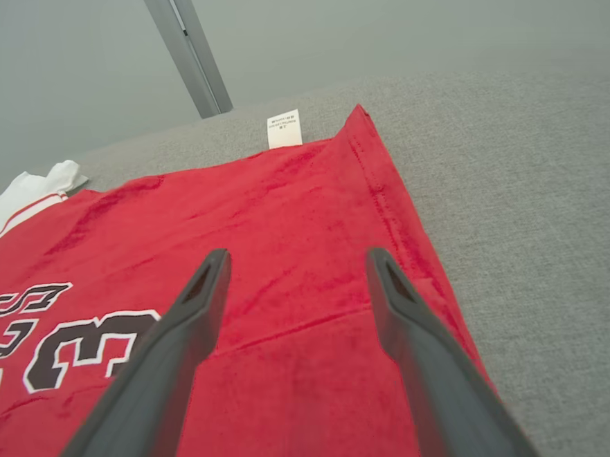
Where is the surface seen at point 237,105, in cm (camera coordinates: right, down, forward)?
(-14.0, -25.5, 70.2)

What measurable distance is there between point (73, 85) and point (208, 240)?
2.131 ft

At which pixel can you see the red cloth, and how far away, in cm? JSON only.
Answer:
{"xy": [286, 260], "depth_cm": 19.1}

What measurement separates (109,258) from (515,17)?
2.404ft

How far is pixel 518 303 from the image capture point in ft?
0.507

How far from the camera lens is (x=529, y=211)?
188 millimetres

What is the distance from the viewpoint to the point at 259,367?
0.153 metres

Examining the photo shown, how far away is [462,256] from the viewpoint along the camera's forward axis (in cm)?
17.6

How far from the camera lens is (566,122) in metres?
0.236

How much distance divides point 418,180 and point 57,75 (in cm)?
73.5

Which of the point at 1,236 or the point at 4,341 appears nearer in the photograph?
the point at 4,341

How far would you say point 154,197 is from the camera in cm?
26.3

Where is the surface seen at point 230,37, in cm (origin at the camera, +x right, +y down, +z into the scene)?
(-13.4, -34.8, 61.4)

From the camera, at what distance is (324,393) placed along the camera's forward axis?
141 mm

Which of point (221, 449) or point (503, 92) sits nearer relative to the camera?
point (221, 449)

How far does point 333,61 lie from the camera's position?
645mm

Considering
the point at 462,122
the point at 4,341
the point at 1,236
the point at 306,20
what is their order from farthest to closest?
the point at 306,20, the point at 1,236, the point at 462,122, the point at 4,341

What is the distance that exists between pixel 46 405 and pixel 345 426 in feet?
0.488
